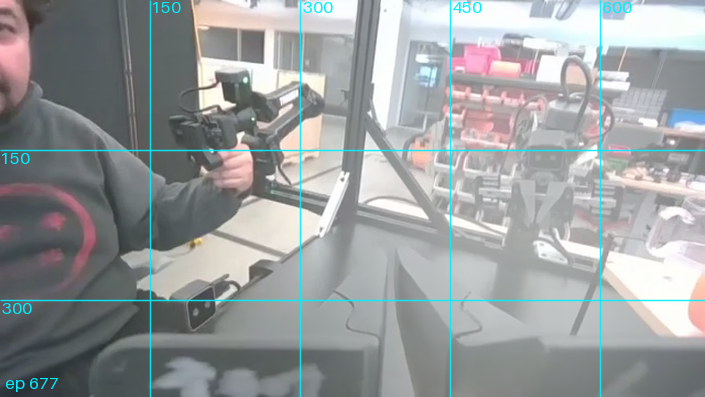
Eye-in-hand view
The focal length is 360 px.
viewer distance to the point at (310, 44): 455 centimetres
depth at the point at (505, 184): 53 centimetres
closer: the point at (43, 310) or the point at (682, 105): the point at (43, 310)
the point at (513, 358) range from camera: 4 centimetres
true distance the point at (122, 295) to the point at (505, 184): 73 centimetres
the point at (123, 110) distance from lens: 214 centimetres
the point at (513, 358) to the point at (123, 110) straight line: 261 centimetres
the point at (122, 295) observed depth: 69 centimetres
